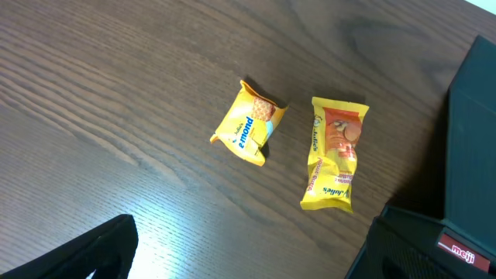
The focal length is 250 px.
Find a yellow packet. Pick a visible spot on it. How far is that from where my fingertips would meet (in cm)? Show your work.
Where the fingertips would meet: pixel (247, 228), depth ≈ 9.5 cm
Yellow packet: pixel (339, 115), depth ≈ 26.7 cm
Ahead = object depth - fingertip depth = 26.7 - 9.5 = 17.2 cm
Right of the fingertips ≈ 9.6 cm
Down from the fingertips ≈ -5.9 cm
Total distance = √(ahead² + right² + down²) = √(17.2² + 9.6² + (-5.9)²) = 20.6 cm
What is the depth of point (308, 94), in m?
0.295
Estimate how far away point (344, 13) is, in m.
0.303
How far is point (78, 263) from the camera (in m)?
0.065
